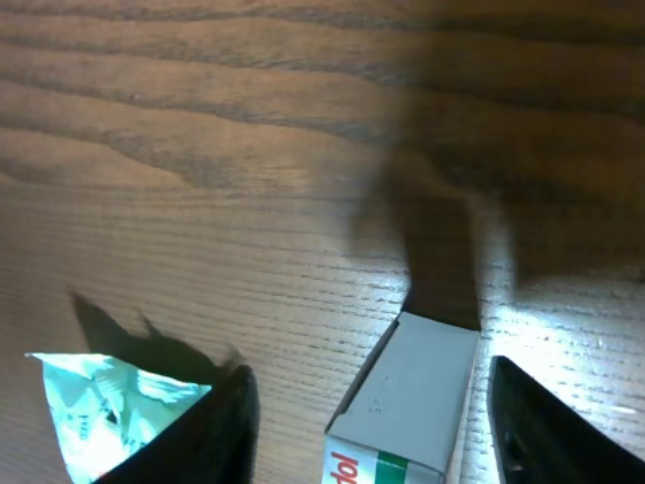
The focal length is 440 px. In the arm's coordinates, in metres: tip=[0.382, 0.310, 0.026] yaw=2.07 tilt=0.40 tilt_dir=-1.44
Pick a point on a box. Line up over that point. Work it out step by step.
Box: at (391, 428)
Going straight down, the gripper lands at: (362, 400)
Gap right in the picture ≈ 0.011 m
Gap up in the picture ≈ 0.003 m
Picture right, in the arm's axes = (cos(yaw), sin(yaw)) = (cos(2.07), sin(2.07)) = (-0.479, 0.878)
Picture up, in the arm's axes = (-sin(yaw), cos(yaw)) = (-0.878, -0.479)
Move = gap right × picture right + gap up × picture up = 0.011 × (-0.479, 0.878) + 0.003 × (-0.878, -0.479) = (-0.008, 0.008) m
Target = tip + move = (0.382, 0.310) + (-0.008, 0.008) = (0.374, 0.318) m
Length of the move = √((-0.008)² + 0.008²) = 0.011 m
Lined up to begin with (within 0.02 m)? 0.011 < 0.02, so yes
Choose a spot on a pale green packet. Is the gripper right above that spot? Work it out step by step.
Pale green packet: at (117, 402)
Going straight down, the gripper lands at: (362, 400)
Gap right in the picture ≈ -0.099 m
Gap up in the picture ≈ -0.040 m
Picture right, in the arm's axes = (cos(yaw), sin(yaw)) = (cos(2.07), sin(2.07)) = (-0.479, 0.878)
Picture up, in the arm's axes = (-sin(yaw), cos(yaw)) = (-0.878, -0.479)
Move = gap right × picture right + gap up × picture up = -0.099 × (-0.479, 0.878) + (-0.040) × (-0.878, -0.479) = (0.083, -0.068) m
Target = tip + move = (0.382, 0.310) + (0.083, -0.068) = (0.465, 0.242) m
Length of the move = √(0.083² + (-0.068)²) = 0.107 m
Lined up (within 0.02 m)? 0.107 ≥ 0.02, so no
